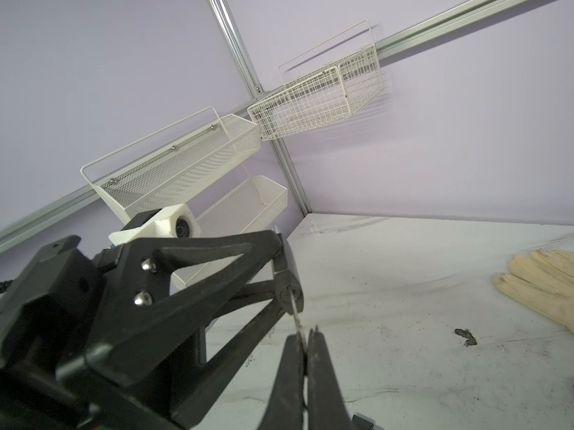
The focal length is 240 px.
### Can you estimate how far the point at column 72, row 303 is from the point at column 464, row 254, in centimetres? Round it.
Roughly 58 cm.

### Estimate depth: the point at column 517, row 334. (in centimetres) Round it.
Looks like 33 cm.

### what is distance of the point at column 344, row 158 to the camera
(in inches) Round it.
I'd say 27 in.

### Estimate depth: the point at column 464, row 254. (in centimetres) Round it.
Estimated at 47 cm.

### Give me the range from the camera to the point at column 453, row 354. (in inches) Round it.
About 14 in.

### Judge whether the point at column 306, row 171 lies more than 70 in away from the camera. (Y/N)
N

